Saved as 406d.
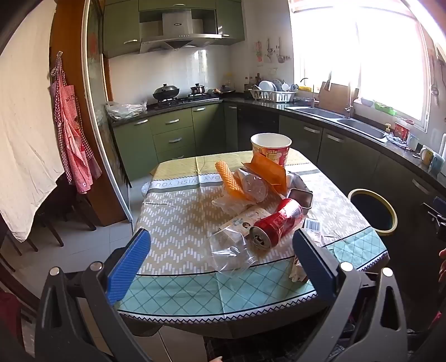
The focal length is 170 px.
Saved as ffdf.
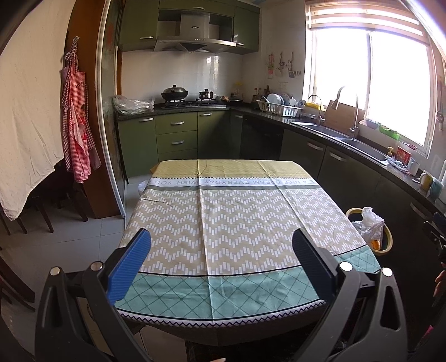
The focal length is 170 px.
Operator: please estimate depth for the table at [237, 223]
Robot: 15.3 inches.
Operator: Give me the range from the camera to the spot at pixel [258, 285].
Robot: 9.9 inches.
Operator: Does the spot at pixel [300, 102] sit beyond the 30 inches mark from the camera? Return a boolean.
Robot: True
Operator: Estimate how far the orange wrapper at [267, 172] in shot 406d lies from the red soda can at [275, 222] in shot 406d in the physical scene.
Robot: 6.3 inches.
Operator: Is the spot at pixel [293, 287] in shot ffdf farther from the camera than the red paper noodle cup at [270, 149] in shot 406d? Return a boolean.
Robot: False
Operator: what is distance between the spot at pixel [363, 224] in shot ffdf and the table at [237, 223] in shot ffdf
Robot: 16.3 inches.
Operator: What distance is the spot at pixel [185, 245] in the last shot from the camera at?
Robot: 12.8 inches.
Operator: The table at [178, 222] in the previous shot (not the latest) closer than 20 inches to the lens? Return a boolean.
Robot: True
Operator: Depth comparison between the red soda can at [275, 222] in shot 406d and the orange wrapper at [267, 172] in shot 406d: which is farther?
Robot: The orange wrapper.
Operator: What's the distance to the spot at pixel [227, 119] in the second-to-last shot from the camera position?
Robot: 75.1 inches.
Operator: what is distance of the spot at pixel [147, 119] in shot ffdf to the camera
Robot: 61.2 inches.
